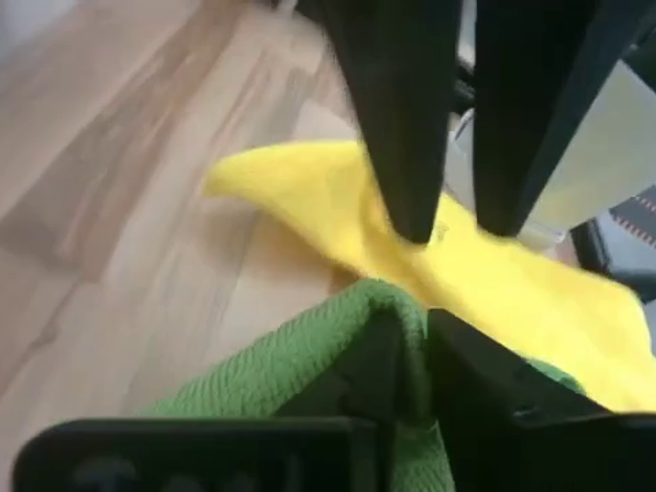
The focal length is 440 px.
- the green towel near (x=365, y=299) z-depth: 98 mm
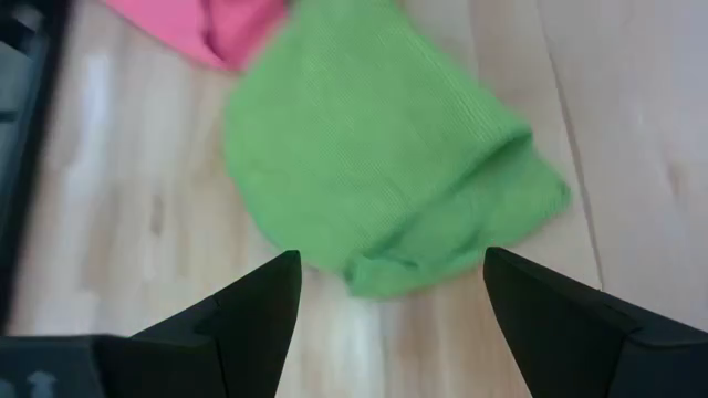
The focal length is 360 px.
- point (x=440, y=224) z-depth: 204 mm
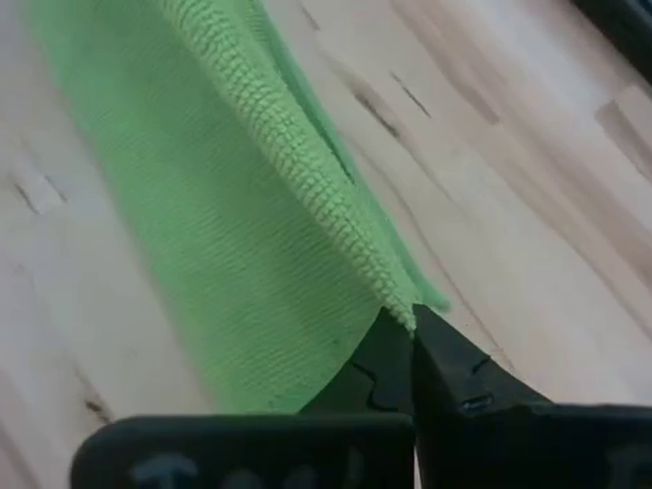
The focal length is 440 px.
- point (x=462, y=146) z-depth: 200 mm
